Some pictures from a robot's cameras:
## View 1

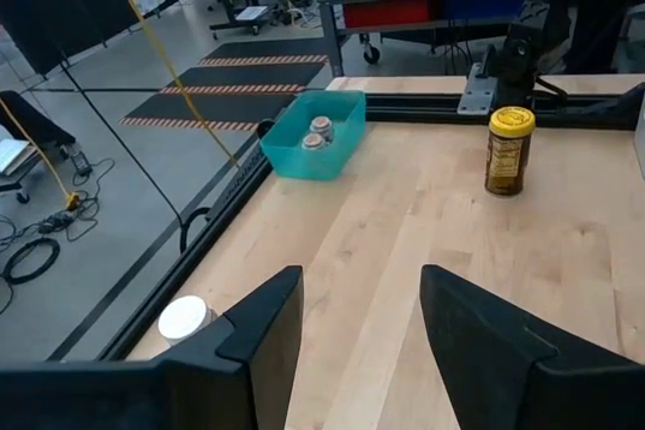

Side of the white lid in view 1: left.
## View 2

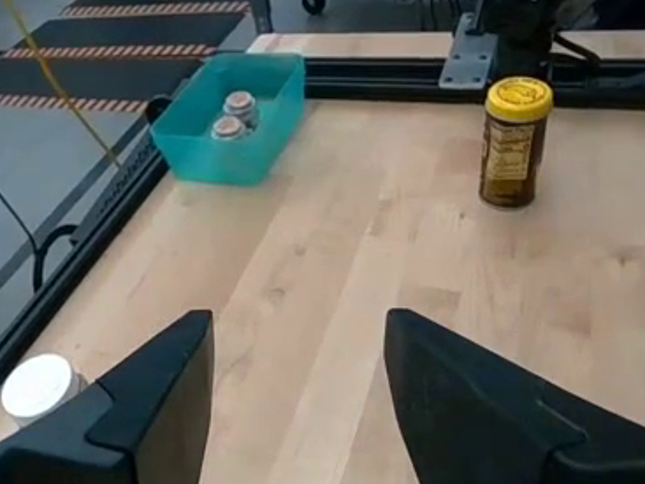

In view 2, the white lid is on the left.
